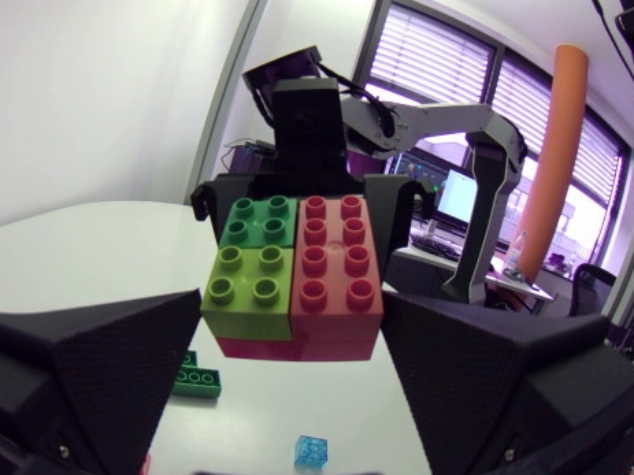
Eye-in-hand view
Q1. Point (321, 399) — depth?
Options: 232 mm | 387 mm | 647 mm
A1. 387 mm

Q2. Does point (236, 193) fall at a range of less than 370 mm from the camera?
Options: Yes | No
A2. Yes

Q3. How far back from the lens is point (133, 427)?
Options: 60 mm | 36 mm | 99 mm
A3. 60 mm

Q4. I need to know which is nearer the camera, point (529, 134) or point (396, 425).
Options: point (529, 134) | point (396, 425)
A4. point (396, 425)

Q5. Who's closer to the camera, point (89, 383) or point (525, 270)?
Options: point (89, 383) | point (525, 270)
A5. point (89, 383)

